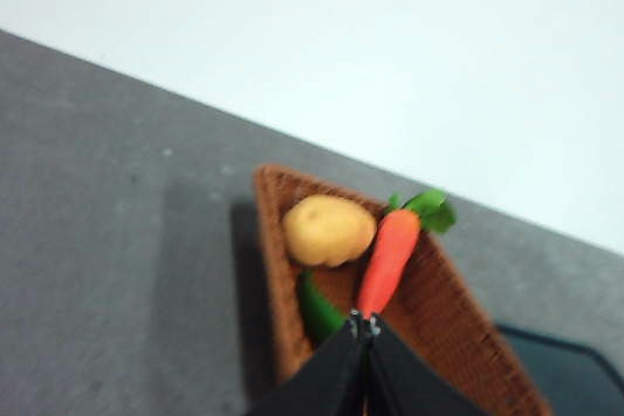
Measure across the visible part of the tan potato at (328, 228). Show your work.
Physical span ≈ 6.3 cm
Edges: (326, 265), (330, 196)
Span in the image = √((330 - 326)² + (265 - 196)²) = 69 px
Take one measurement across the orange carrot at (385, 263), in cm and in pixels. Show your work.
Physical span ≈ 3.0 cm
Edges: (371, 259), (403, 268)
Span in the image = √((403 - 371)² + (268 - 259)²) = 33 px
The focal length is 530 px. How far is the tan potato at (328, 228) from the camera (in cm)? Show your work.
Distance from the camera = focal length × physical span / span in the image = 530 × 6.3 / 69 = 48.4 cm
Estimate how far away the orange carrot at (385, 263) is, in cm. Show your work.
Distance from the camera = focal length × physical span / span in the image = 530 × 3.0 / 33 = 48.2 cm
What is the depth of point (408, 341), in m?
0.454
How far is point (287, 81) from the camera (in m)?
0.762
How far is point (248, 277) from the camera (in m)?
0.444
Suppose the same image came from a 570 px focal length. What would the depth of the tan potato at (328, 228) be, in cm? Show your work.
Distance from the camera = focal length × physical span / span in the image = 570 × 6.3 / 69 = 52.0 cm
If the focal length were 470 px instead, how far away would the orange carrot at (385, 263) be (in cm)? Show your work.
Distance from the camera = focal length × physical span / span in the image = 470 × 3.0 / 33 = 42.7 cm
